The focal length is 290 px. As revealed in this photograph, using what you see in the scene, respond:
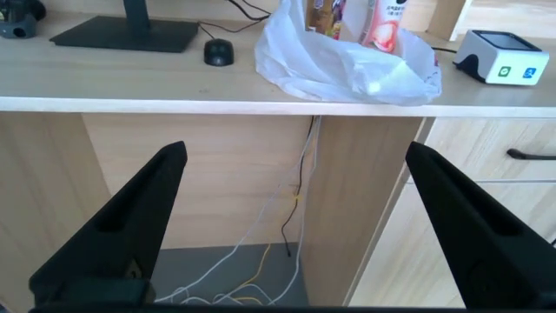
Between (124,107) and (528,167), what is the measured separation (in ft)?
2.223

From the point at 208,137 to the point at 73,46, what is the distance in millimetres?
475

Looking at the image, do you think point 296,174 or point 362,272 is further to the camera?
point 296,174

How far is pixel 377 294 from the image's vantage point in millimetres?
743

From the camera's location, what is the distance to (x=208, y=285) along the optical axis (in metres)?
1.143

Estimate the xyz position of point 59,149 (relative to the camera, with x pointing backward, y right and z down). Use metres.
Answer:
(-0.758, -0.572, -0.035)

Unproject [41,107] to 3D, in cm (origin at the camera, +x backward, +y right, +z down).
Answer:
(-34.8, -28.4, -6.8)

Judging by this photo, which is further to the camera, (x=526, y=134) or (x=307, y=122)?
(x=307, y=122)

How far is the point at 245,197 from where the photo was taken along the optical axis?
44.20 inches

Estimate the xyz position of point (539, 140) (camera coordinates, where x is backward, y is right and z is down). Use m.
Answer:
(-0.483, 0.449, -0.039)

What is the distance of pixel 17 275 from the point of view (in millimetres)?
643

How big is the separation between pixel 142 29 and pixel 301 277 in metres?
1.031

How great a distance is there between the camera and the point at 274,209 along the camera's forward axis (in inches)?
45.88

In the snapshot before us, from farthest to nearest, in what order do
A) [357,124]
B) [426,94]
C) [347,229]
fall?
[347,229]
[357,124]
[426,94]

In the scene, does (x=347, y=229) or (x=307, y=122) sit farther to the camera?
(x=307, y=122)

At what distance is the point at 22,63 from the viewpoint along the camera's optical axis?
0.425m

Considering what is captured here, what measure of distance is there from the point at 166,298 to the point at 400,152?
1028 mm

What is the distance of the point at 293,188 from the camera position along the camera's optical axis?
1.094m

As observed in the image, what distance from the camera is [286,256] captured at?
1.241m

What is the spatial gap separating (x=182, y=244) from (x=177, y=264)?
9.2cm

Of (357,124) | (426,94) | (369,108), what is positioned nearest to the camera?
(426,94)

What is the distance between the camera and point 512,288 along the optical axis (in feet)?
0.231

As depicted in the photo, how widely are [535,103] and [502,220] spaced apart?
0.515 metres
